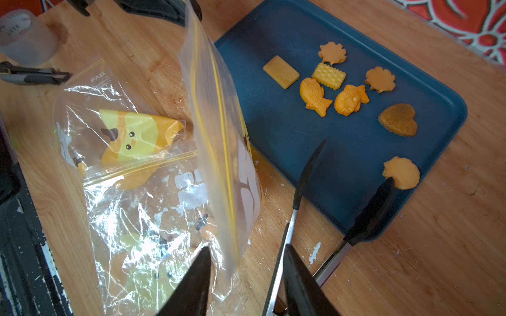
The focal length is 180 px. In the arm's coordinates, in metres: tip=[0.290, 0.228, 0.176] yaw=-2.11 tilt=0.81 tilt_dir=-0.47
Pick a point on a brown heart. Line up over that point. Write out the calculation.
Brown heart: pixel (396, 117)
Spot straight below the gripper: (256, 235)
Error right in the image ~ 0.208 m
Error up in the image ~ 0.153 m
Image right, in the arm's axes = (cos(yaw), sin(yaw)) = (cos(-2.11), sin(-2.11)) = (-0.513, -0.858)
Image up, in the arm's axes = (-sin(yaw), cos(yaw)) = (0.858, -0.513)
Move = error right * image right + error up * image up = 0.208 * (-0.513, -0.858) + 0.153 * (0.858, -0.513) = (0.025, -0.257) m
Goal = tip + move = (0.290, 0.228) + (0.025, -0.257) = (0.315, -0.029) m
Distance to move = sqrt(0.025**2 + (-0.257)**2) = 0.258 m
Lined up to begin with (within 0.02 m)? 0.258 >= 0.02, so no
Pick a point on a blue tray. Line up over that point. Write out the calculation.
Blue tray: pixel (287, 28)
Spot straight below the gripper: (256, 235)
Error right in the image ~ 0.061 m
Error up in the image ~ 0.343 m
Image right, in the arm's axes = (cos(yaw), sin(yaw)) = (cos(-2.11), sin(-2.11)) = (-0.513, -0.858)
Image up, in the arm's axes = (-sin(yaw), cos(yaw)) = (0.858, -0.513)
Move = error right * image right + error up * image up = 0.061 * (-0.513, -0.858) + 0.343 * (0.858, -0.513) = (0.263, -0.228) m
Goal = tip + move = (0.290, 0.228) + (0.263, -0.228) = (0.553, 0.000) m
Distance to move = sqrt(0.263**2 + (-0.228)**2) = 0.348 m
Lined up to begin with (within 0.02 m)? 0.348 >= 0.02, so no
